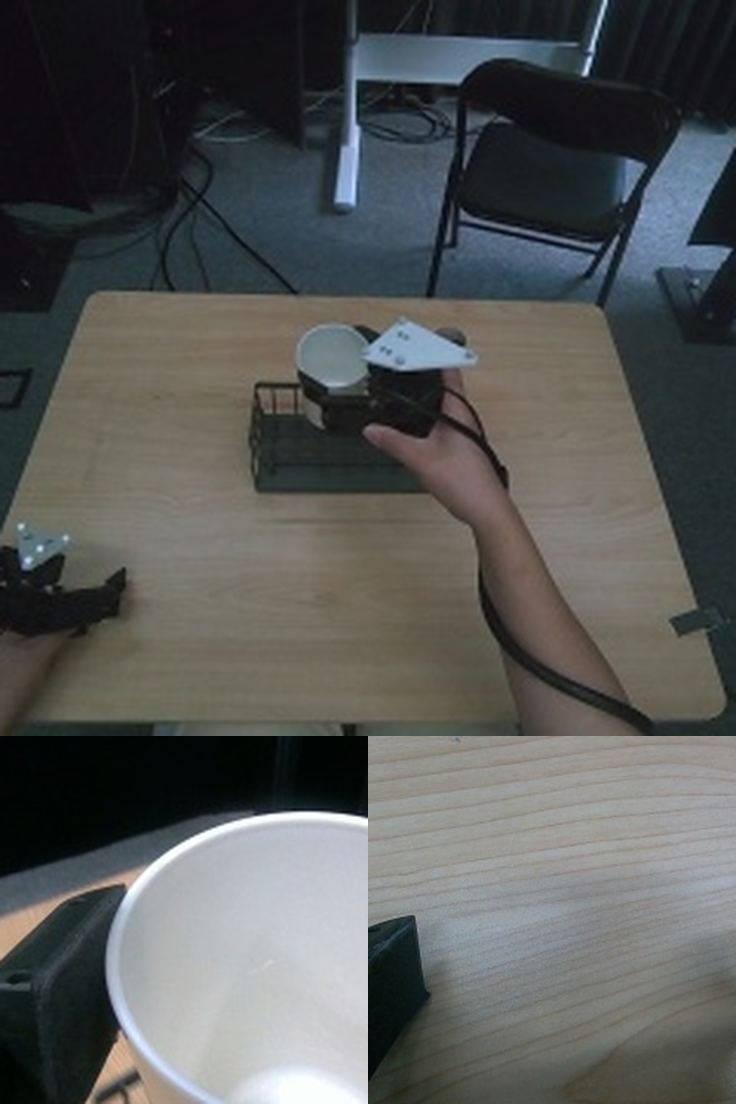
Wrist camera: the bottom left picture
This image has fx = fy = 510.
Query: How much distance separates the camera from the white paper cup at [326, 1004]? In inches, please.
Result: 5
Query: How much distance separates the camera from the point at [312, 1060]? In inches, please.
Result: 6
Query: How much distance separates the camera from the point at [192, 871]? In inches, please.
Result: 4
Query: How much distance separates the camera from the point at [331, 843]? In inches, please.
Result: 4
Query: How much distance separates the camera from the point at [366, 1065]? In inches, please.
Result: 5
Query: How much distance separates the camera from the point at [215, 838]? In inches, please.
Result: 4
